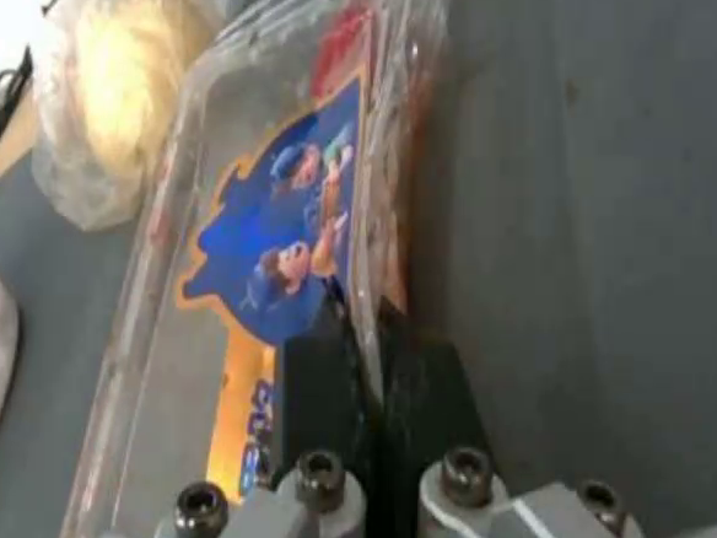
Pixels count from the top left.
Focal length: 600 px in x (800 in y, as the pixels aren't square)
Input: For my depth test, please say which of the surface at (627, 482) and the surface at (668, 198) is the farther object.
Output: The surface at (668, 198)
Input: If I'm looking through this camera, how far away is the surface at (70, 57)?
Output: 27.4 centimeters
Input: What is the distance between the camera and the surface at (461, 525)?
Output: 8.6 centimeters
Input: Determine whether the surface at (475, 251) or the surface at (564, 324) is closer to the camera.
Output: The surface at (564, 324)
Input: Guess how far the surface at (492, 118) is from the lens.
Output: 17.3 centimeters
